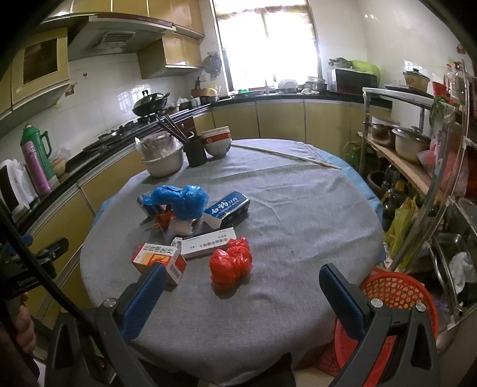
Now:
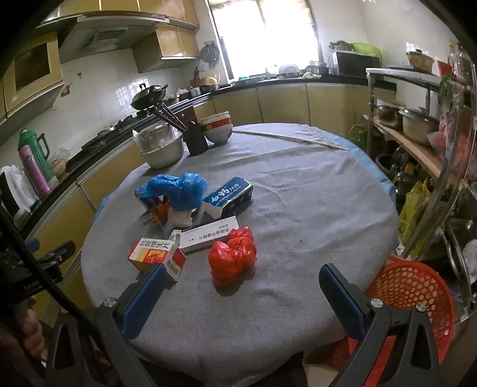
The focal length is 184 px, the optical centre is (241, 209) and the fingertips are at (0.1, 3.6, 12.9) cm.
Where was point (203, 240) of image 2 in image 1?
[203, 248]
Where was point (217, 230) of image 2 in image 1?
[216, 239]
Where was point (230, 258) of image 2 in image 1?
[230, 264]
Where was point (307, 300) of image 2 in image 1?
[298, 304]
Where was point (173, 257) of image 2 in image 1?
[176, 262]
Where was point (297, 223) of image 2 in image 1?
[289, 236]
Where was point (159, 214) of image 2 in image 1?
[162, 222]
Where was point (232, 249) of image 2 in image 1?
[231, 256]
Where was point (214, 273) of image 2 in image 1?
[215, 277]
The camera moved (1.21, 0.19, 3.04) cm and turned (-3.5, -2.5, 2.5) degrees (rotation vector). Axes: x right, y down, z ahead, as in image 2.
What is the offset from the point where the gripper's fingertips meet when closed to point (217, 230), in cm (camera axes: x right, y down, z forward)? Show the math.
Match in image 1: (216, 239)
Lens distortion: small
Without the rotation = (216, 239) rotated by (3.5, 2.5, -2.5) degrees = (225, 228)
Disparity in x = 225 - 217 = 8 px, too small to triangulate
Depth by eye ≈ 29.7 cm
Right of the camera ≈ -4.0 cm
Down from the camera ≈ 3.3 cm
From the fingertips = (right, down, depth) - fingertips = (-4.0, 3.3, 29.7) - (0.1, 3.6, 12.9) = (-4.1, -0.3, 16.8) cm
Would closing now pinch that exact spot? no
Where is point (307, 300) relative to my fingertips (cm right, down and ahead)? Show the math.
Match in image 1: (298, 304)
Lens distortion: noticeable, but triangulation still works here
Without the rotation = (298, 304) rotated by (3.5, 2.5, -2.5) degrees = (309, 289)
Disparity in y = 289 - 300 = -11 px
Pixels from centre = 289 - 209 = 80 px
Depth = (focal length * move down - pixels from centre * move ahead) / disparity = (184 * 0.19 - 80 * 3.04) / (-11) = (34.96 - 243.2) / (-11) = -208.24 / (-11) = 18.9 cm
Right of the camera ≈ 7.9 cm
Down from the camera ≈ 10.8 cm
From the fingertips = (right, down, depth) - fingertips = (7.9, 10.8, 18.9) - (0.1, 3.6, 12.9) = (7.8, 7.2, 6.0) cm
Would closing now pinch that exact spot? no
